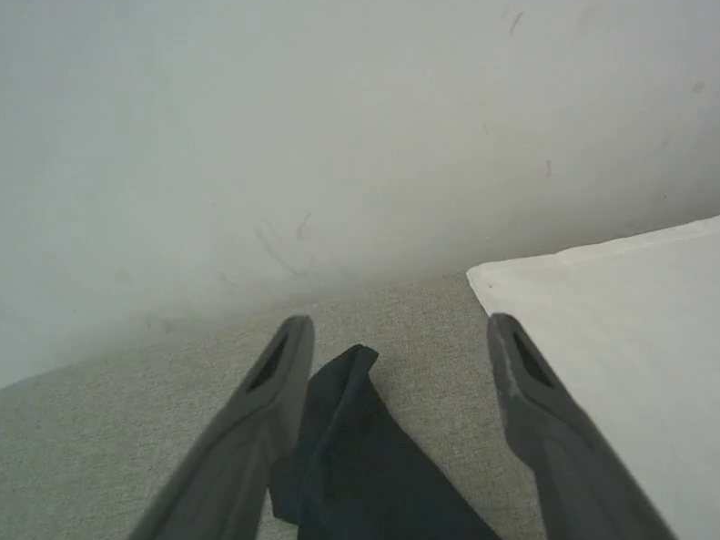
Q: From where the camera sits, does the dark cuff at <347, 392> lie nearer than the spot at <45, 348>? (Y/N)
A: Y
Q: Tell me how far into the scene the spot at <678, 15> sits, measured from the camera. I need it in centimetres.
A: roughly 28.3 centimeters
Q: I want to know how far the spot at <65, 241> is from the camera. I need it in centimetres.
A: roughly 42.6 centimeters
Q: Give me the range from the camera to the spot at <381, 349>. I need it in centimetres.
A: roughly 29.4 centimeters
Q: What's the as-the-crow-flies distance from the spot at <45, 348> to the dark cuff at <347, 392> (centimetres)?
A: roughly 43.1 centimeters
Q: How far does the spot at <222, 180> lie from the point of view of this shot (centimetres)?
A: roughly 38.4 centimeters
